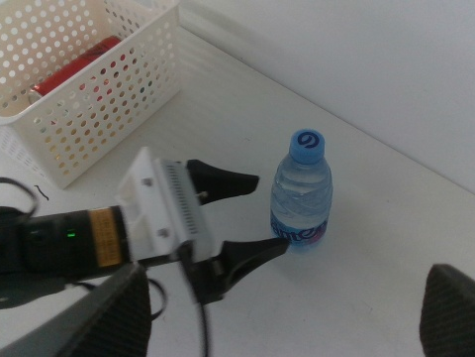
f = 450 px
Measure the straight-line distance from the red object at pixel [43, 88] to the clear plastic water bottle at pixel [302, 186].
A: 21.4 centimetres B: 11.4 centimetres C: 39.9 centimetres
C
